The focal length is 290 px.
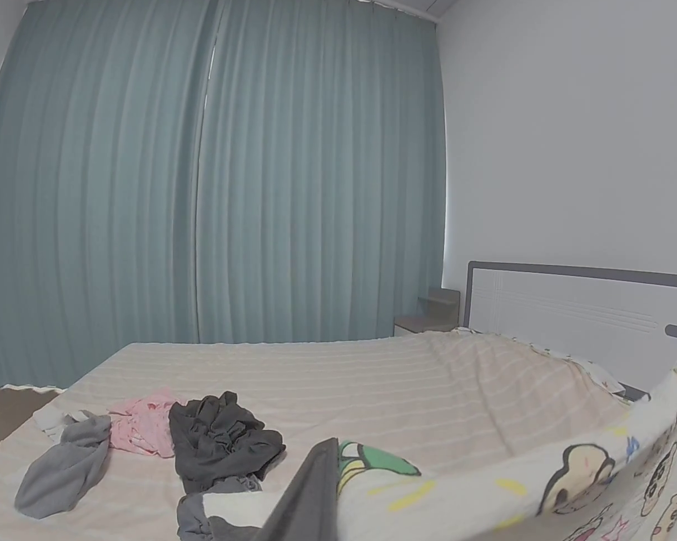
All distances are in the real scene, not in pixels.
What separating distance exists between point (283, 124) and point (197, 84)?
59.7cm

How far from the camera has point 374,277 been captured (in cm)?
191.2

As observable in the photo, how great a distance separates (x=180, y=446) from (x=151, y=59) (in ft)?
6.897

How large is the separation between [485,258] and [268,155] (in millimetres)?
1437

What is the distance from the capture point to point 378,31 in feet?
5.996

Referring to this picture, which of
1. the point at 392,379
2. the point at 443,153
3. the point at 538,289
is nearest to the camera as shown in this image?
the point at 392,379

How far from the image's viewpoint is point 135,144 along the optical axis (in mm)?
1413

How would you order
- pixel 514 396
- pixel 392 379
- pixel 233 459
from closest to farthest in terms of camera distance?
pixel 233 459 → pixel 514 396 → pixel 392 379

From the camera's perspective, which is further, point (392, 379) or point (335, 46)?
point (335, 46)

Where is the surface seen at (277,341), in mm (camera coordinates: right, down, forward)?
(-381, 435, 1724)

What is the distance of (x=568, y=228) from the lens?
3.506ft

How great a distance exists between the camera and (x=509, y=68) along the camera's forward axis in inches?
52.09

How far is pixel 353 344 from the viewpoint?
57.54 inches

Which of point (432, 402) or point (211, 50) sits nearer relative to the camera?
point (432, 402)

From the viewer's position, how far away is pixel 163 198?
1.484 metres

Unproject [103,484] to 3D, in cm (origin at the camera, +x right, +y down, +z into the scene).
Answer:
(-47.1, 41.1, 37.4)

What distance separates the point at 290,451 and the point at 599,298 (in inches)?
48.34

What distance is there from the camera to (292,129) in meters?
1.697

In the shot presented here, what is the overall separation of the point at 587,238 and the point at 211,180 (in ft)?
6.216

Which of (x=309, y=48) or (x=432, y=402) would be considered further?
(x=309, y=48)

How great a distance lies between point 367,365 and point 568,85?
1593 mm

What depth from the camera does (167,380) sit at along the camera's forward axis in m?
0.896

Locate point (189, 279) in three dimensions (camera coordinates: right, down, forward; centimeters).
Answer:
(-84.8, 3.9, 153.4)
